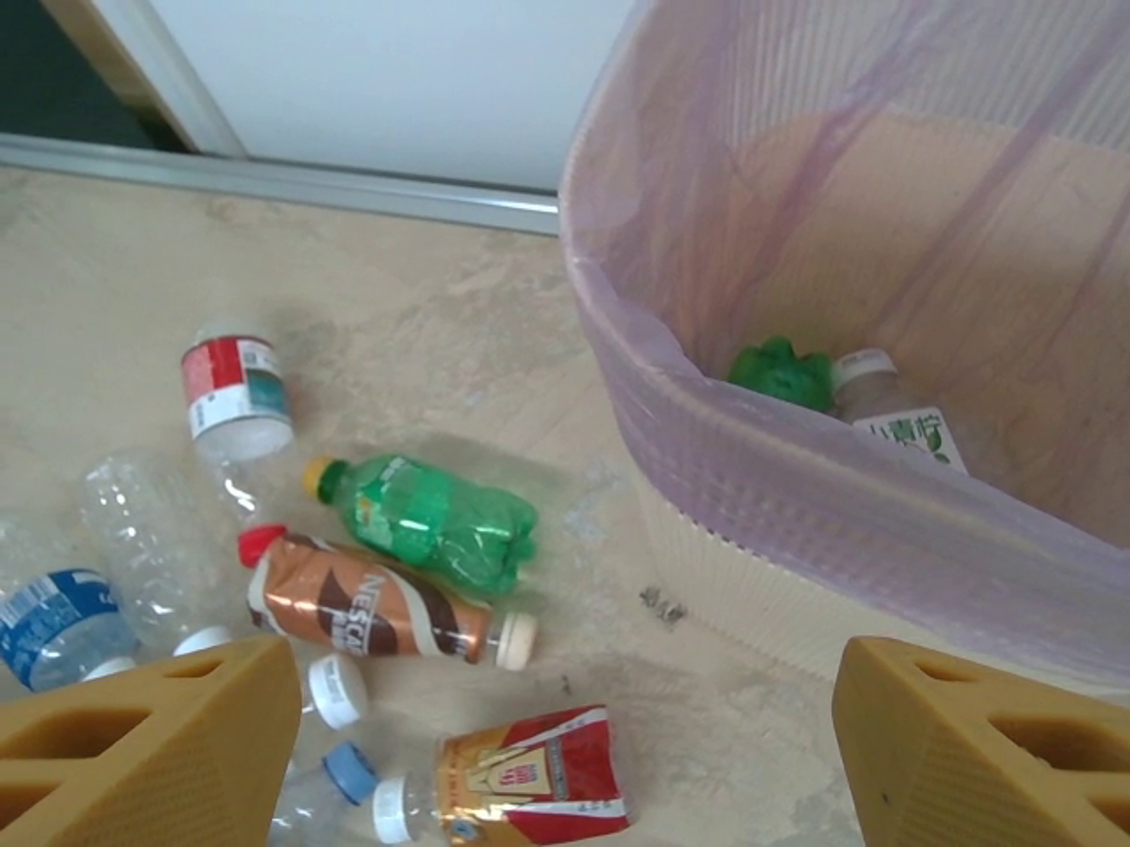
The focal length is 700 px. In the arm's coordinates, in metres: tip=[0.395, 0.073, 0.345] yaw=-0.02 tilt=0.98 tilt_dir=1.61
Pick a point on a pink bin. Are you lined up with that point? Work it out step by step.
Pink bin: pixel (793, 514)
Going straight down, the gripper lands at: (623, 768)
Offset right in the image ≈ 0.048 m
Offset up in the image ≈ 0.045 m
Image right, in the arm's axes = (cos(yaw), sin(yaw)) = (cos(-0.02), sin(-0.02)) = (1.000, -0.020)
Image up, in the arm's axes = (-sin(yaw), cos(yaw)) = (0.020, 1.000)
Move = offset right × image right + offset up × image up = 0.048 × (1.000, -0.020) + 0.045 × (0.020, 1.000) = (0.049, 0.044) m
New position = tip + move = (0.395, 0.073) + (0.049, 0.044) = (0.444, 0.117) m
Distance to move = √(0.049² + 0.044²) = 0.066 m
Lined up (within 0.02 m)? 0.066 ≥ 0.02, so no
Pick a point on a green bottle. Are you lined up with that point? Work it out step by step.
Green bottle: pixel (775, 373)
Going straight down, the gripper lands at: (623, 768)
Offset right in the image ≈ 0.099 m
Offset up in the image ≈ 0.210 m
Image right, in the arm's axes = (cos(yaw), sin(yaw)) = (cos(-0.02), sin(-0.02)) = (1.000, -0.020)
Image up, in the arm's axes = (-sin(yaw), cos(yaw)) = (0.020, 1.000)
Move = offset right × image right + offset up × image up = 0.099 × (1.000, -0.020) + 0.210 × (0.020, 1.000) = (0.103, 0.208) m
New position = tip + move = (0.395, 0.073) + (0.103, 0.208) = (0.498, 0.281) m
Distance to move = √(0.103² + 0.208²) = 0.232 m
Lined up (within 0.02 m)? 0.232 ≥ 0.02, so no
